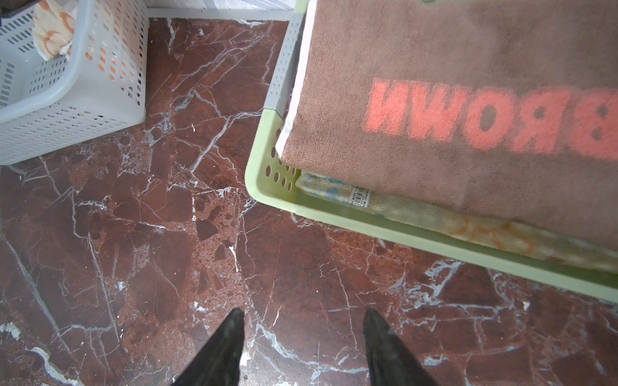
how far do I still have to push forward to be even with the brown towel seen at [458, 107] Roughly 9.8 cm.
Alignment to the green basket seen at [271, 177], two components please: lateral and vertical. 2.2 cm to the left; 1.9 cm up.
Is the gripper more to the left than the brown towel seen at [458, 107] is? Yes.
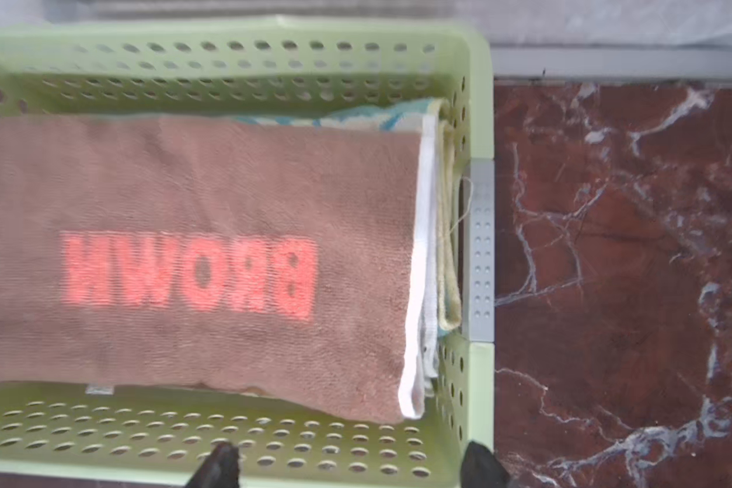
how far do I still have to push forward to be even with the brown towel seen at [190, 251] Roughly 12.8 cm.
Alignment to the green basket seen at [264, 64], two components please: lateral and vertical. 4.4 cm to the left; 6.7 cm up.
Is the gripper more to the left than the brown towel is? No.
